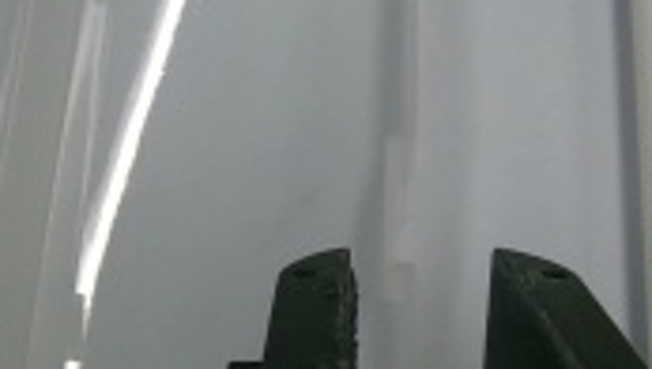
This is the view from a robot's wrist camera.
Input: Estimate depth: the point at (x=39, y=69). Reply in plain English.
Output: Relative to the camera, the point at (x=39, y=69) sits at a depth of 17.0 cm.
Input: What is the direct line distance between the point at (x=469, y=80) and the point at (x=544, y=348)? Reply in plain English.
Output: The real-world distance between the point at (x=469, y=80) and the point at (x=544, y=348) is approximately 8.6 cm.
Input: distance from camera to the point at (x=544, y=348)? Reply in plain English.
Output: Relative to the camera, the point at (x=544, y=348) sits at a depth of 8.2 cm.
